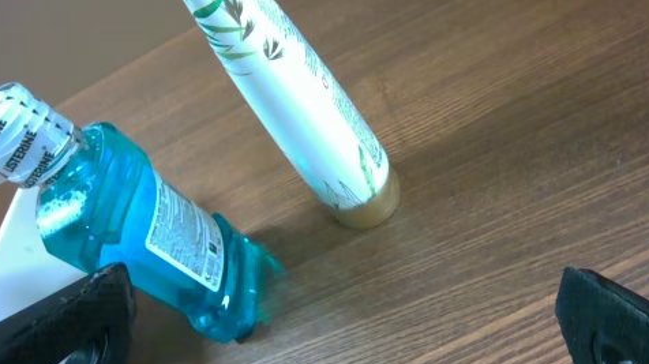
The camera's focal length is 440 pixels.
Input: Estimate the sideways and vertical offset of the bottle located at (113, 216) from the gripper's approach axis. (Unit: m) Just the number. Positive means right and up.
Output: (-0.104, -0.042)
